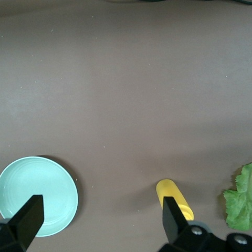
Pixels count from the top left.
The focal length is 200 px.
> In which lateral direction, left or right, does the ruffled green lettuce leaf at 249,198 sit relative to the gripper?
Right.
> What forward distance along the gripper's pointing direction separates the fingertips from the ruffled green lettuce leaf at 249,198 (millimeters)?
282 millimeters.
